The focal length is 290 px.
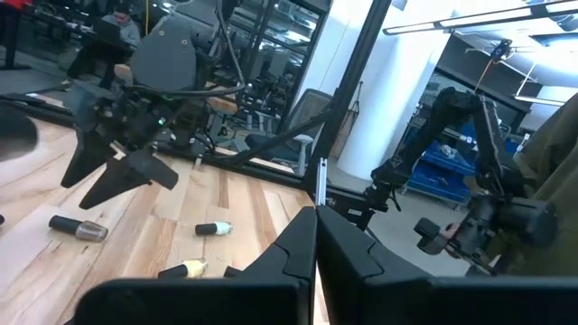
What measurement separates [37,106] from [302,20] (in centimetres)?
327.7

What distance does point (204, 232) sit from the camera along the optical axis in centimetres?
46.0

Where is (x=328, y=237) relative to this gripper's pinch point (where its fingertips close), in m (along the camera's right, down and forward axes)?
(0.000, 0.001, -0.027)

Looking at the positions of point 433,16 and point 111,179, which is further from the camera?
point 433,16

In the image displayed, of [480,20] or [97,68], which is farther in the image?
[97,68]

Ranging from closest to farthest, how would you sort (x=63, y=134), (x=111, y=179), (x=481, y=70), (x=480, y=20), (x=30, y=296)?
(x=30, y=296), (x=111, y=179), (x=63, y=134), (x=480, y=20), (x=481, y=70)

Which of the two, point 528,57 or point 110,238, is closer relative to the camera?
point 110,238

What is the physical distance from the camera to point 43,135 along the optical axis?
0.575 m

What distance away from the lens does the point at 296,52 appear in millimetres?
3494

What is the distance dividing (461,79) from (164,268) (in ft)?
15.374

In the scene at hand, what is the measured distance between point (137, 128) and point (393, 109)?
3.770m

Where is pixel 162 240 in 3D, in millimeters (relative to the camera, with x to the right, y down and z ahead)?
(-184, 107, 416)

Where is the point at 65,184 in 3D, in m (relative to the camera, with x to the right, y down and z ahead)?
(-0.292, 0.025, 0.375)

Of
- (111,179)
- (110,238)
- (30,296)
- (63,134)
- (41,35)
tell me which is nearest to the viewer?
(30,296)

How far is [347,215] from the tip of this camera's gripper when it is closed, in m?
0.791

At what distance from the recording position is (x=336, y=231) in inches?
3.23

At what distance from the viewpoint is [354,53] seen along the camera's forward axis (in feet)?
2.449

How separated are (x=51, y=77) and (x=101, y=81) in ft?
2.020

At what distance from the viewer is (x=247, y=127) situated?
2882mm

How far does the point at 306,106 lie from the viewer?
2.754m

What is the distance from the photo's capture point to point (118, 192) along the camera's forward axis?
0.357m

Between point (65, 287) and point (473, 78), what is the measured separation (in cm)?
487.1

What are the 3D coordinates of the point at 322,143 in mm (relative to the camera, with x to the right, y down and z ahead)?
(86, -61, 799)

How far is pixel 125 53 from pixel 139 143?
12.377 ft

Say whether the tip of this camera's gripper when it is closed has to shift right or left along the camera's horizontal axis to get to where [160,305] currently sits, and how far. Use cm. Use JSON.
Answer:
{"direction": "left", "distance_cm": 2.6}

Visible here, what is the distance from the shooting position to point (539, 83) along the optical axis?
4.139 meters

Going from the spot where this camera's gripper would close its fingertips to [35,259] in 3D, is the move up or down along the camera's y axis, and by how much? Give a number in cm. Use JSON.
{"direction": "down", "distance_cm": 8.2}
